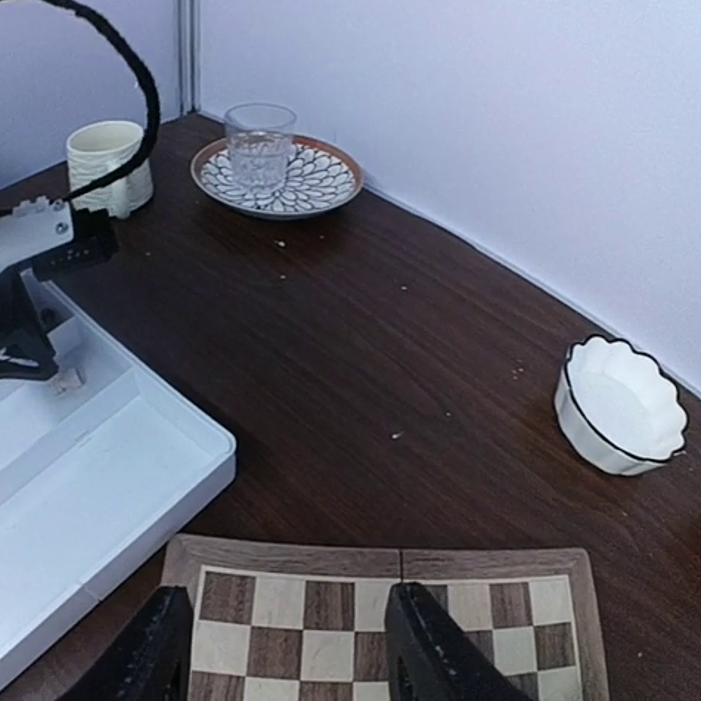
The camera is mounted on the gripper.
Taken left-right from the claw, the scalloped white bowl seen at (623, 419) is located 31.7 centimetres to the right.
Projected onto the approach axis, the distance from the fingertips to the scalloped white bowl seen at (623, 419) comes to 26.7 centimetres.
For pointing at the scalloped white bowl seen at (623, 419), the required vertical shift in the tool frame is down.
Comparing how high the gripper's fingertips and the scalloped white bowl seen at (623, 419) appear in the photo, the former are lower.
